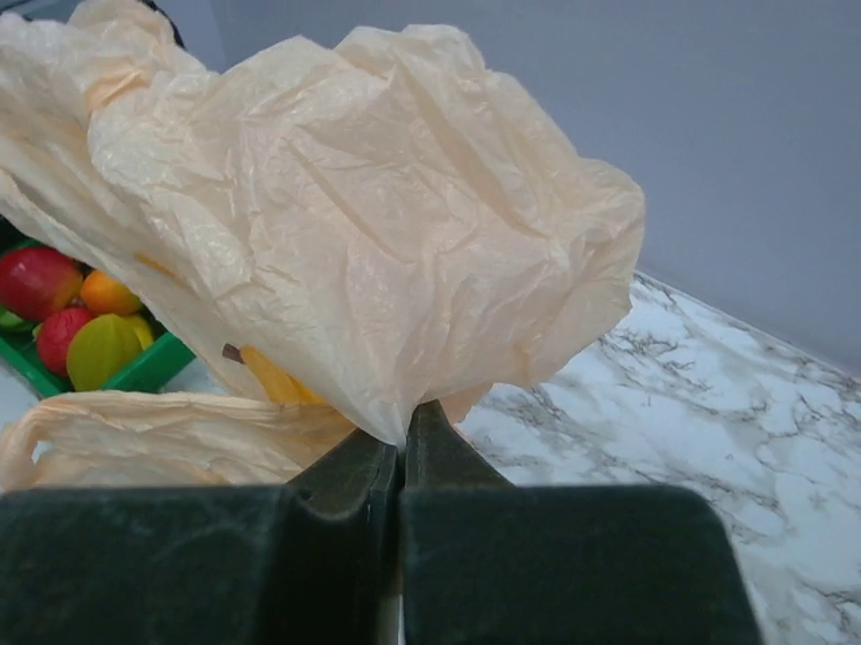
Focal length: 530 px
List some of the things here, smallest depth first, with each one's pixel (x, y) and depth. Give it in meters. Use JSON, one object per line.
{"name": "yellow-green fruit", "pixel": [106, 344], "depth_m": 0.477}
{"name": "red apple", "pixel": [54, 337], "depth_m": 0.498}
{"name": "red apple", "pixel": [36, 284], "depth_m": 0.501}
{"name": "orange fruit", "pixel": [101, 293], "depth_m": 0.504}
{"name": "green plastic basket", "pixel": [167, 356], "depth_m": 0.511}
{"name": "yellow-green fruit", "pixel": [143, 329], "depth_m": 0.535}

